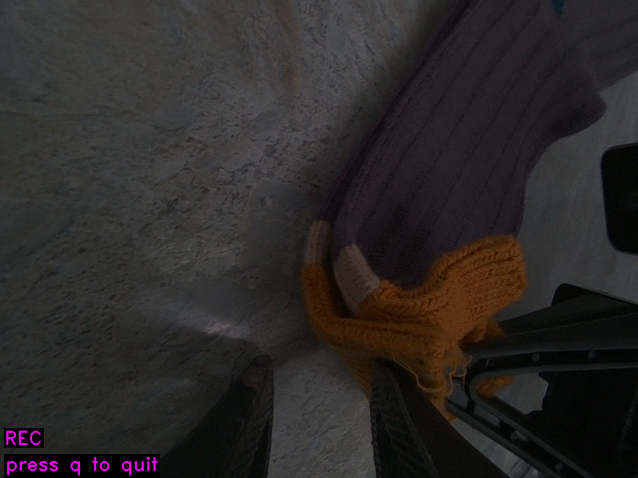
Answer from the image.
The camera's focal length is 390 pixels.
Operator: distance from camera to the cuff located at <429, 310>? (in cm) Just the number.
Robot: 8.4
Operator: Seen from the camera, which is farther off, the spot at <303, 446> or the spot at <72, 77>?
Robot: spot at <303, 446>
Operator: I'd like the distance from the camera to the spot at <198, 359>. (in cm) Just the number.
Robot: 8.6
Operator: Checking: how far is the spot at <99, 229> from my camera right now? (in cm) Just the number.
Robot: 6.9
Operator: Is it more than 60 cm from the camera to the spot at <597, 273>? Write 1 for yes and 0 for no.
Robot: 0
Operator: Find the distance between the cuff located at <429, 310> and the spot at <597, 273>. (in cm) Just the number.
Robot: 25.9
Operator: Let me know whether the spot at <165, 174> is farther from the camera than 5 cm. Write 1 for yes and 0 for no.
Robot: 1
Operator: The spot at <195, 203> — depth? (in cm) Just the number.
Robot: 8.0
